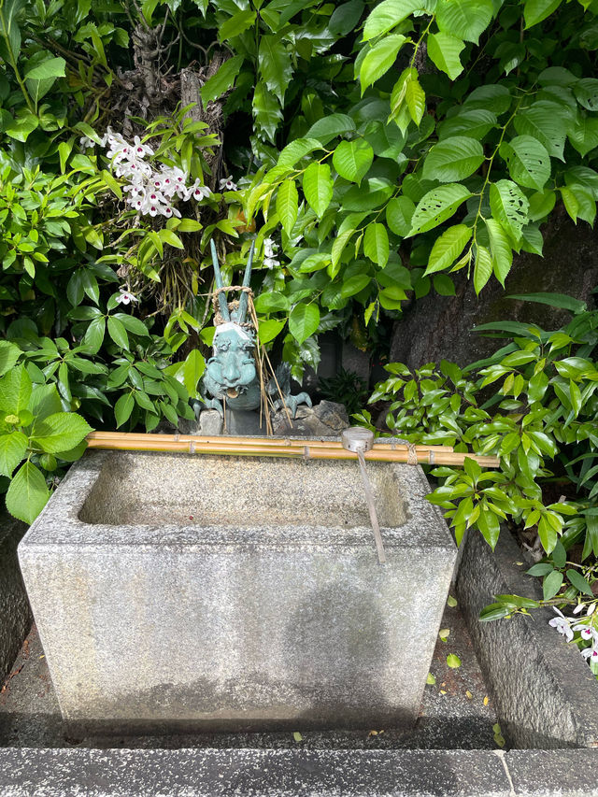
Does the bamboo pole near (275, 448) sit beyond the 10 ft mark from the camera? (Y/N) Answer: N
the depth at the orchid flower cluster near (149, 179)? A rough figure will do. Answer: Around 6 ft.
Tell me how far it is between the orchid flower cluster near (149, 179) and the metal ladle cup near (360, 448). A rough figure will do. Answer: Somewhere around 3 ft.
